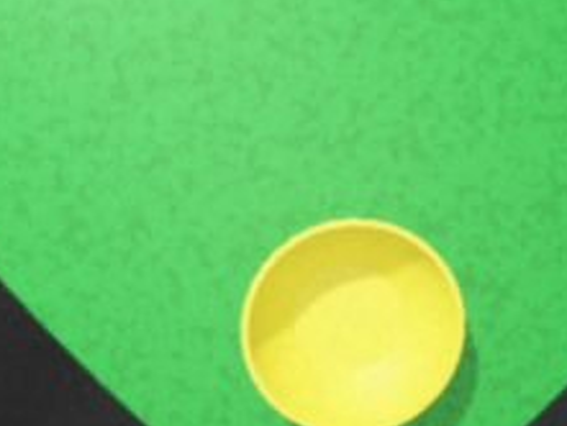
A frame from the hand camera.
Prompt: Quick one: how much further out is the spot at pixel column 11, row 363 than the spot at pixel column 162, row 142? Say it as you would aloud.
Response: ninety-six centimetres

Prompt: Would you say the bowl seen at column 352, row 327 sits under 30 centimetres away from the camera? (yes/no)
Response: no

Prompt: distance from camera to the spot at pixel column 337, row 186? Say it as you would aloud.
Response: thirty-seven centimetres

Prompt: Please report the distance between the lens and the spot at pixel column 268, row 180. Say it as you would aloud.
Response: thirty-seven centimetres

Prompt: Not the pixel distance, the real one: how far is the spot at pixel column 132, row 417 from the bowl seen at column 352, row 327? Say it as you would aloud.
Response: one hundred thirteen centimetres

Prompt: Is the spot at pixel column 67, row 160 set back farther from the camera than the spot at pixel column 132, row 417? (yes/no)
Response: no

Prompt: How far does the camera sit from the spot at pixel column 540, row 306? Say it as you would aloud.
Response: thirty-seven centimetres

